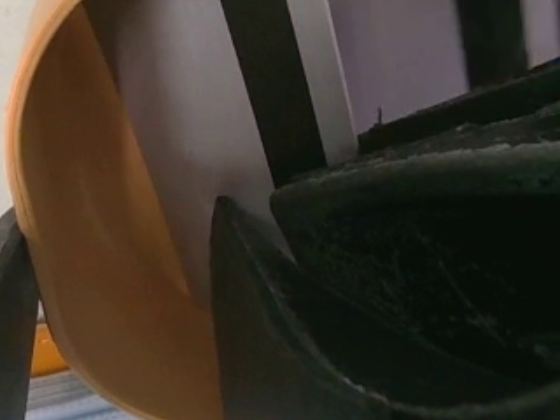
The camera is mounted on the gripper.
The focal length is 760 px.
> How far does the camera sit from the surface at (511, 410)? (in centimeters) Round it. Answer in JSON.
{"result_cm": 4}
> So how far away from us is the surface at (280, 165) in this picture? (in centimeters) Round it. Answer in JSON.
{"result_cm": 16}
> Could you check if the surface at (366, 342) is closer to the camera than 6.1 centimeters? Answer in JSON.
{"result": false}
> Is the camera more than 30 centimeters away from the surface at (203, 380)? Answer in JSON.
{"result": false}
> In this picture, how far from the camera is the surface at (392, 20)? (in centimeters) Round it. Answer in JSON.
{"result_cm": 16}
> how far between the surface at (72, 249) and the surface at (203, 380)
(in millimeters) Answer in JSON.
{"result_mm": 41}
